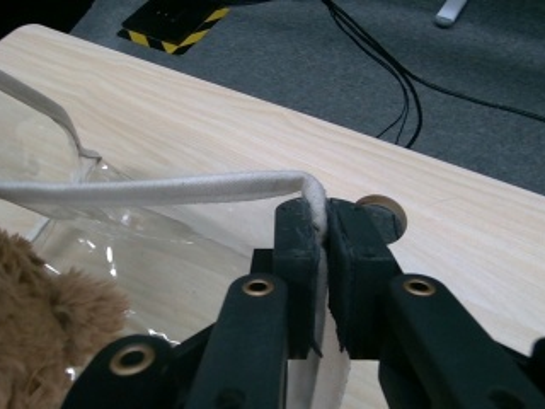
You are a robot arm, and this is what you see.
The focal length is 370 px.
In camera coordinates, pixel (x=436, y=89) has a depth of 4.0 ft.
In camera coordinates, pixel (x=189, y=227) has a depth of 1.1 ft.
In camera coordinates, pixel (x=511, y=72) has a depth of 4.1 ft.
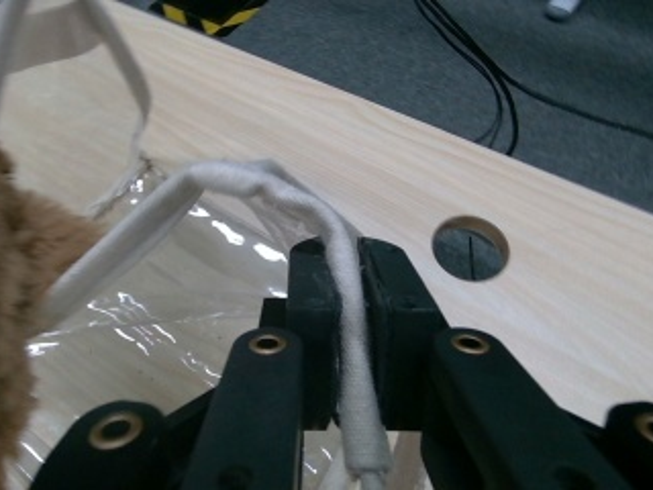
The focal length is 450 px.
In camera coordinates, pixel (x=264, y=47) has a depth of 4.5 ft.
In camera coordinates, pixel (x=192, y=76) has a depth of 1.3 ft.
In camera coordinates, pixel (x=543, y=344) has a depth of 0.9 ft.
